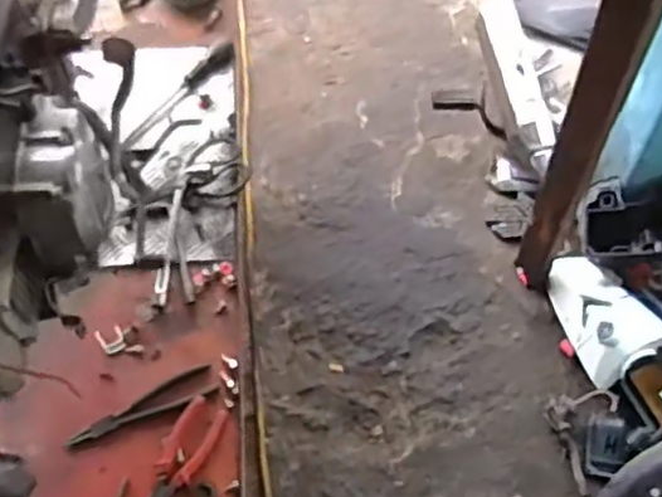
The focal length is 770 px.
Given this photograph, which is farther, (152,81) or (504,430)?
(504,430)

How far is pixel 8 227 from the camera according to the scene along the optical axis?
82.3 centimetres

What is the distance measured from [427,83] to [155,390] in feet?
3.468

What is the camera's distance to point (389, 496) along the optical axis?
1420 millimetres

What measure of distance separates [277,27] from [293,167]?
38.9cm

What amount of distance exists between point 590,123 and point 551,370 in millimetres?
604

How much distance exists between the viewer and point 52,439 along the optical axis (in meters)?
1.079

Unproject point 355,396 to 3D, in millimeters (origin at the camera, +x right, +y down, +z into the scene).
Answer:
(51, 298, 1514)

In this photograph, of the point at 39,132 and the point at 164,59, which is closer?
the point at 39,132

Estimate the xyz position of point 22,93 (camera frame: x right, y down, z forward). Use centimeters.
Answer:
(-32.0, -15.8, 84.6)

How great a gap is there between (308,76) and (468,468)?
0.980 metres

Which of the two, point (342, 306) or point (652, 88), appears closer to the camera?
point (652, 88)

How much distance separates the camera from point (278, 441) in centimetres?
147.5

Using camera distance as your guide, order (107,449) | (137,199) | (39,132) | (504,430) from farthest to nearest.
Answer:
(504,430), (137,199), (107,449), (39,132)

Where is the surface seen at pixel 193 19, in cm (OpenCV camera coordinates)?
(-23.2, -38.8, 138.0)

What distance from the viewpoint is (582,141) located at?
1150mm

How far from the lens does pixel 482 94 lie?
1717mm

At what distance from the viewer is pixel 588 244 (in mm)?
1486

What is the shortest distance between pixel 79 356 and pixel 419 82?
1073mm

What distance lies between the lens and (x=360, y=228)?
5.452 ft

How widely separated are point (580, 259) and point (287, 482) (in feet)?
2.370

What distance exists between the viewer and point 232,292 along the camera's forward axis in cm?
115.8

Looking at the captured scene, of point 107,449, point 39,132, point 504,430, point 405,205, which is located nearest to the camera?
point 39,132
